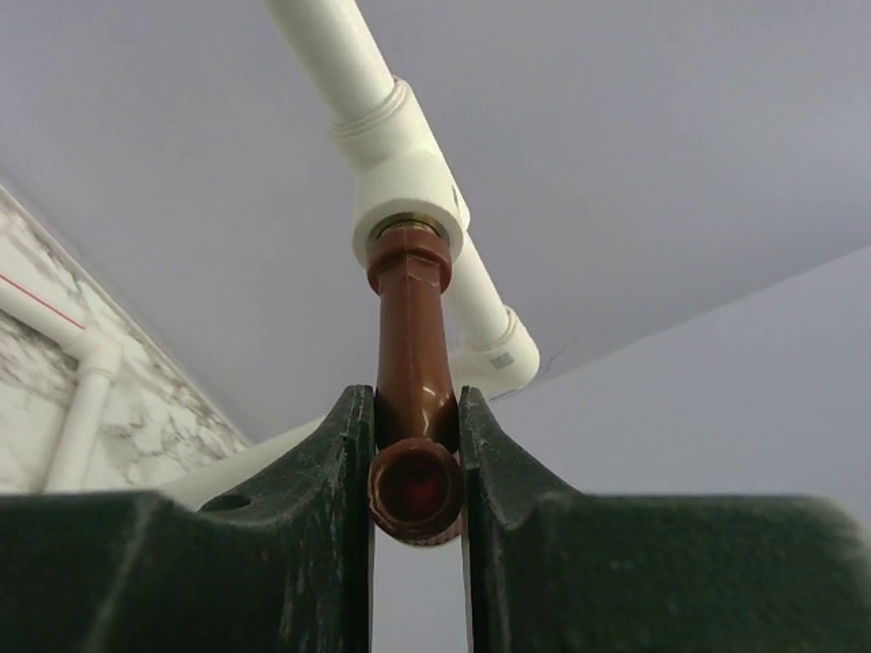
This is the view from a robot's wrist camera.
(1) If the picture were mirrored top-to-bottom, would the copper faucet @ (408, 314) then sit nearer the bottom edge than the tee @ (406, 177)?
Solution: no
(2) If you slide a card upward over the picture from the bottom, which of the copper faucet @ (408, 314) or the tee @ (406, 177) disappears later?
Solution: the tee
